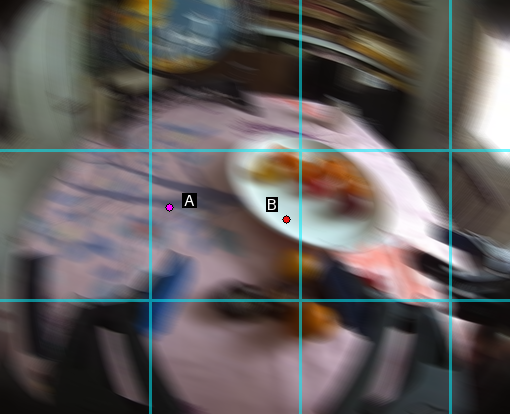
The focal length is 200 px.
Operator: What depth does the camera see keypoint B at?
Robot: About 261 millimetres from the camera.
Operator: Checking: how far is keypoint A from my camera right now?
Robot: About 259 millimetres.
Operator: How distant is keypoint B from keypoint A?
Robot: The distance is about 164 millimetres.
